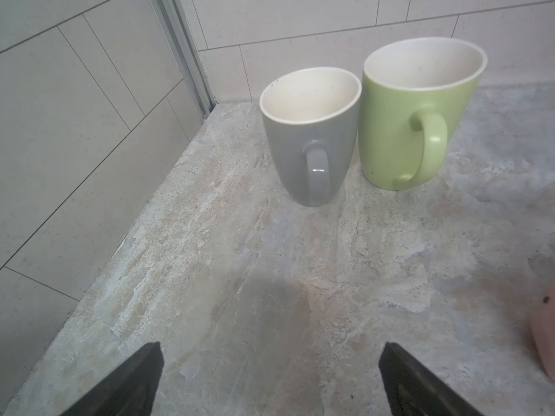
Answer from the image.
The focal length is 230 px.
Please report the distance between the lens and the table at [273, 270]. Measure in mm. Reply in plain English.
The scene depth at the table at [273, 270] is 212 millimetres.

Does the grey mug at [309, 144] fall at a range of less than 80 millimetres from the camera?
No

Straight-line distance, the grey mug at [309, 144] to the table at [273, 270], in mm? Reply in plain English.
The actual distance between the grey mug at [309, 144] and the table at [273, 270] is close to 109 millimetres.

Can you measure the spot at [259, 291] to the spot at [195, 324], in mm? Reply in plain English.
The spot at [195, 324] lies at a distance from the spot at [259, 291] of about 60 millimetres.

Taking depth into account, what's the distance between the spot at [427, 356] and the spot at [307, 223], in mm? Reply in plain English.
A string stretched from the spot at [427, 356] to the spot at [307, 223] would measure 134 millimetres.

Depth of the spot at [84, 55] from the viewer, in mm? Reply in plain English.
The distance from the camera to the spot at [84, 55] is 266 millimetres.

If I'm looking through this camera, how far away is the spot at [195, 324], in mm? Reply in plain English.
The camera sees the spot at [195, 324] at a depth of 195 millimetres.

